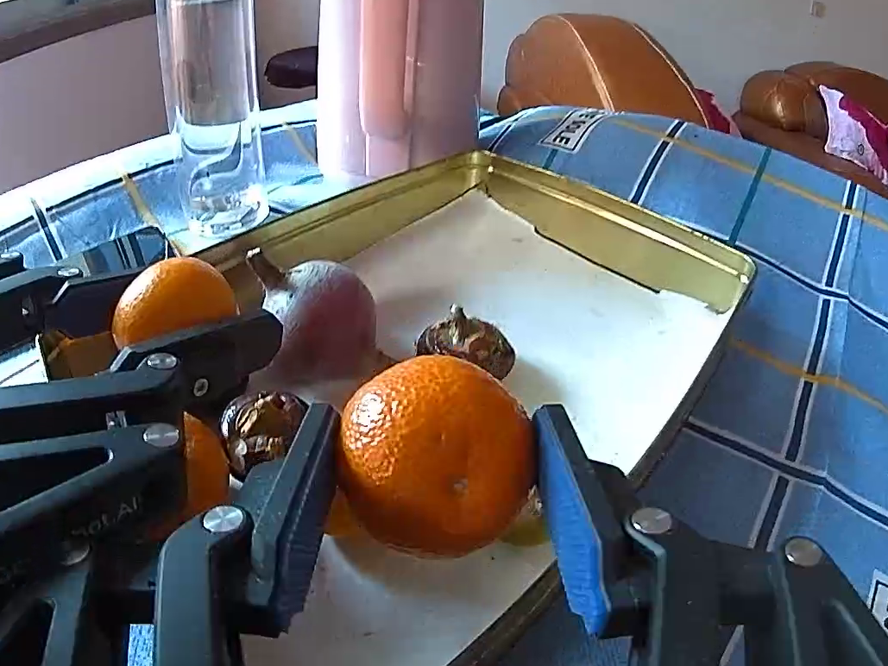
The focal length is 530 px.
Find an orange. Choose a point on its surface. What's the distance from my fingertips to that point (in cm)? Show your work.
Where the fingertips would meet: pixel (436, 426), depth ≈ 12.9 cm
Orange: pixel (437, 448), depth ≈ 10.0 cm
Ahead = object depth - fingertip depth = 10.0 - 12.9 = -2.9 cm
Right of the fingertips ≈ 0.0 cm
Down from the fingertips ≈ -0.4 cm
Total distance = √(ahead² + right² + down²) = √((-2.9)² + 0.0² + (-0.4)²) = 2.9 cm
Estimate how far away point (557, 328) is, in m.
0.261
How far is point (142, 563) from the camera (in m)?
0.064
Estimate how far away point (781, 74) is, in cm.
203.2
